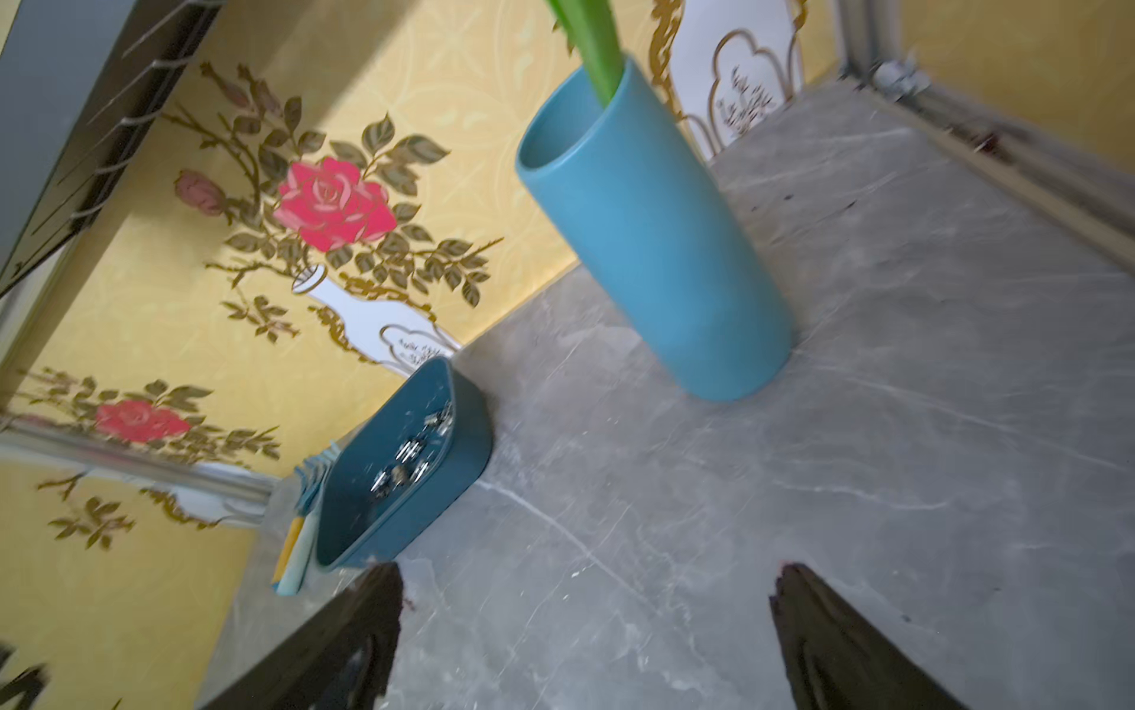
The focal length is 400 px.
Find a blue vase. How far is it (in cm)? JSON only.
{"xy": [616, 178], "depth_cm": 19.2}
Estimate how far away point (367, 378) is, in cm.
66.7
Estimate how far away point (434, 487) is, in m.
0.430
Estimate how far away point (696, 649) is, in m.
0.251
